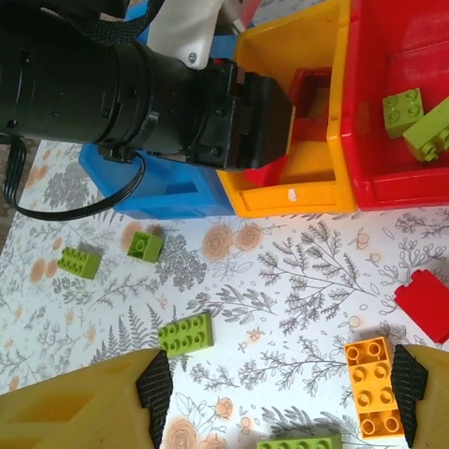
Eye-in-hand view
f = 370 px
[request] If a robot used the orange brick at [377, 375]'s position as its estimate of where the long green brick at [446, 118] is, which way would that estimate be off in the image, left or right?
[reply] left
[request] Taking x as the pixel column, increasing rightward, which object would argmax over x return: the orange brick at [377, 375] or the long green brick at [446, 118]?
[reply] the long green brick
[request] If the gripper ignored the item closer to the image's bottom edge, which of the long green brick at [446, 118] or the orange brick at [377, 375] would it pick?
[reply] the long green brick
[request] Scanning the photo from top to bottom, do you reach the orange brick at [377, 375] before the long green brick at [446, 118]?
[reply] no
